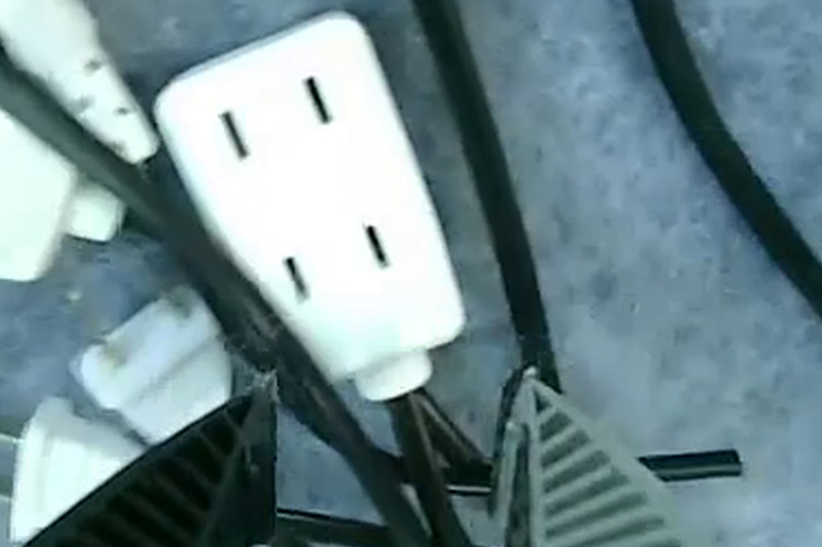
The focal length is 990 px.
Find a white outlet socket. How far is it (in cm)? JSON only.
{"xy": [306, 203], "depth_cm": 13.2}
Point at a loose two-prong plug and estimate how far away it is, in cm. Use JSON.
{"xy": [56, 460], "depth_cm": 16.9}
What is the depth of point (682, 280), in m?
0.163
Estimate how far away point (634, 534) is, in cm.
10.1
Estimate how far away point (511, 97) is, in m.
0.145
